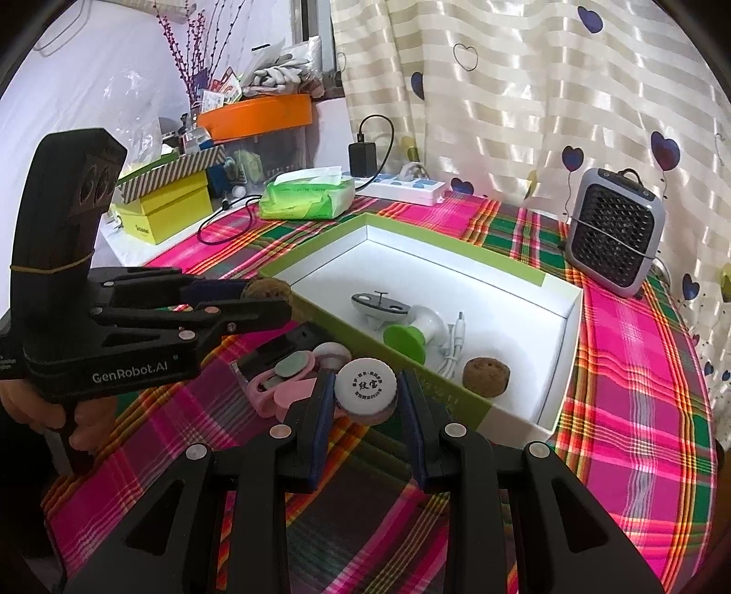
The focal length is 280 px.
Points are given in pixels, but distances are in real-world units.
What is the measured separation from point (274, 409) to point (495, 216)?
16.42 inches

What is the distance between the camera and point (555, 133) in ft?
0.975

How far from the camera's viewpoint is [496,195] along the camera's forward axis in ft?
1.481

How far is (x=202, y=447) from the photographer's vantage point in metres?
0.064

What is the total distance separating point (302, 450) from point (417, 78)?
0.565 meters

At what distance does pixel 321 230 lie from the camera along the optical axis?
1.177 ft

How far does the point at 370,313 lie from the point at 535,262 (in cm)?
22.5

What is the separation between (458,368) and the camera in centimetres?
18.2

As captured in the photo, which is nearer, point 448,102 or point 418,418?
point 418,418

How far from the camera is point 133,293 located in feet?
0.415

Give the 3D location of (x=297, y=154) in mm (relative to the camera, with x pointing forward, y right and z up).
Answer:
(587, -159, 362)

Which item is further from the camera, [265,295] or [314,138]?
[314,138]

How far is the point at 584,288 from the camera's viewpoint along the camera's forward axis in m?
0.243

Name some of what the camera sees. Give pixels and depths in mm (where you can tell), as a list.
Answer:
- small white round jar (364, 385): 115 mm
- orange-lidded bin (255, 114): 422 mm
- white cable (454, 341)
- box (555, 413): 117 mm

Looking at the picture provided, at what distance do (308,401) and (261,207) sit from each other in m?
0.380

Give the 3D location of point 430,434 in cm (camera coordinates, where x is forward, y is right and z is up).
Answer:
(7.6, 2.0, -3.8)

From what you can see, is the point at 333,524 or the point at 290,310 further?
the point at 290,310

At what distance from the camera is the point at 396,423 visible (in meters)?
0.156
